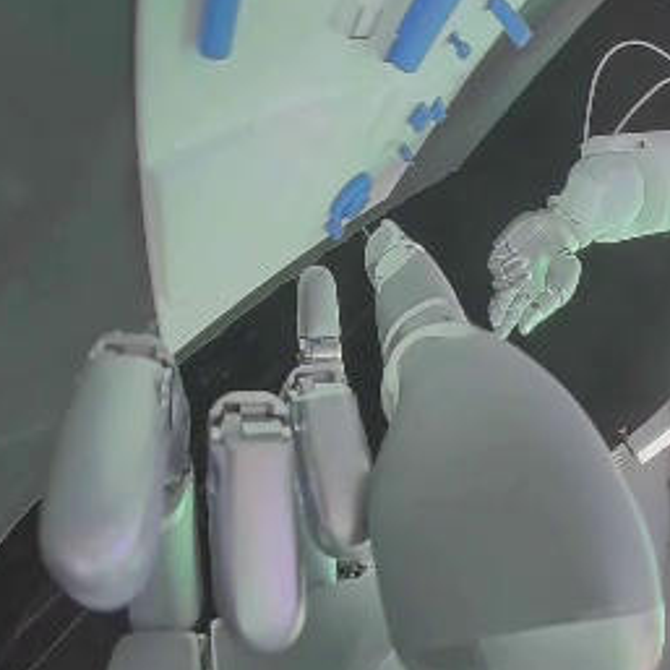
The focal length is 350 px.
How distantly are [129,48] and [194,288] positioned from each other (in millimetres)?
186

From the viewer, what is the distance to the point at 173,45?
11.9 centimetres

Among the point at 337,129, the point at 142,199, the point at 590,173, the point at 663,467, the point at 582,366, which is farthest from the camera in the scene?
the point at 663,467

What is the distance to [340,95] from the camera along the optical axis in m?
0.230

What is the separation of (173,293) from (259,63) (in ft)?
0.514

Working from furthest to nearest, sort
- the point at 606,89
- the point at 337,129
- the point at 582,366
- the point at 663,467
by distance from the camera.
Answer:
1. the point at 663,467
2. the point at 582,366
3. the point at 606,89
4. the point at 337,129

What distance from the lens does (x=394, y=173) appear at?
47.9 centimetres

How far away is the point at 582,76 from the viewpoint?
0.560 metres

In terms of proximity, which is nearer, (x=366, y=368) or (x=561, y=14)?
(x=561, y=14)

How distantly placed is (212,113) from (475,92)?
439 millimetres

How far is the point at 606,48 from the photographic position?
0.503m

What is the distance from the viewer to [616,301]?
855mm

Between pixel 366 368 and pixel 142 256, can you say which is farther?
pixel 366 368

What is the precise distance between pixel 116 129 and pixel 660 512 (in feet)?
11.365

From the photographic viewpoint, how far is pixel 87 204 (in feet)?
0.483

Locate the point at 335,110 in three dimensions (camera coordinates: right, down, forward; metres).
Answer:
(-0.003, -0.132, 0.242)

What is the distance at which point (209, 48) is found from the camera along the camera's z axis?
0.120 metres

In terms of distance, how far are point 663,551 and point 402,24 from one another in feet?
11.178

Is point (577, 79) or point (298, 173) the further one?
point (577, 79)

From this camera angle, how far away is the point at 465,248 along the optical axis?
1016mm

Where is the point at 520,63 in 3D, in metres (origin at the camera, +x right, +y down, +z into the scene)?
(0.300, -0.382, 0.484)

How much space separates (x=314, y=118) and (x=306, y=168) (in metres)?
0.052

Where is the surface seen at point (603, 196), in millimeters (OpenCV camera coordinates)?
(306, -137, 322)
